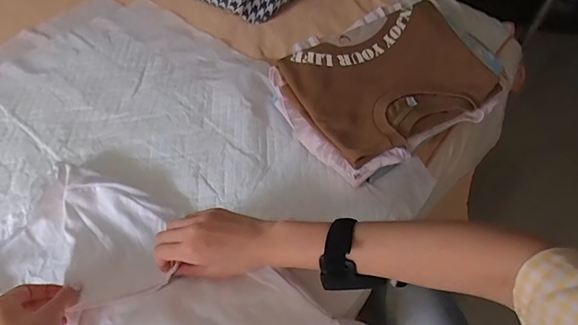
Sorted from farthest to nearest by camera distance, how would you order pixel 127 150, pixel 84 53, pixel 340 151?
pixel 84 53 → pixel 127 150 → pixel 340 151

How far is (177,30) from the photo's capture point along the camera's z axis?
2.642ft

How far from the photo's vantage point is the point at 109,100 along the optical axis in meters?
0.689

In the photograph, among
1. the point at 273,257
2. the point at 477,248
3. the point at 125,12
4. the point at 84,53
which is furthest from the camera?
the point at 125,12

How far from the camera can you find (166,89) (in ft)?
2.276

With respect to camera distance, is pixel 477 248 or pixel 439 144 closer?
pixel 477 248

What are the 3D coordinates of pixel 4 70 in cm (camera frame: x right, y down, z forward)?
(-47.4, -15.4, 74.2)

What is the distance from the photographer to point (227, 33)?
80.1 centimetres

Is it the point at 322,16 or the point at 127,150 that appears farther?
the point at 322,16

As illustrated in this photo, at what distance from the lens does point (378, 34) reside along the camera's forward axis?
663 mm

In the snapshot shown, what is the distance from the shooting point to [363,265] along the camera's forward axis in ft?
1.230

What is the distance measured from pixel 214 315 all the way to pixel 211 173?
0.203m

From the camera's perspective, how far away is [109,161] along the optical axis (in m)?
0.603

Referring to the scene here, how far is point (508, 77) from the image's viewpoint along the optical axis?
81.8cm

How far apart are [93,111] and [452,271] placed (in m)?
0.583

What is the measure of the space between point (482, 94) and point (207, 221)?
46.3 centimetres

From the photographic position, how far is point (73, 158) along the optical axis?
0.613 m

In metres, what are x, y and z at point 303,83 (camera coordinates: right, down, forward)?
(0.022, -0.114, 0.600)

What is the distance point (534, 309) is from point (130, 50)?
732 millimetres

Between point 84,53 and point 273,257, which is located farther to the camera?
point 84,53

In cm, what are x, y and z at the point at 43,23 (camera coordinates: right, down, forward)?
(-46.4, -26.4, 83.8)

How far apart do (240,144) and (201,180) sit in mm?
77

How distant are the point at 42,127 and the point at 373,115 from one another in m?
0.496
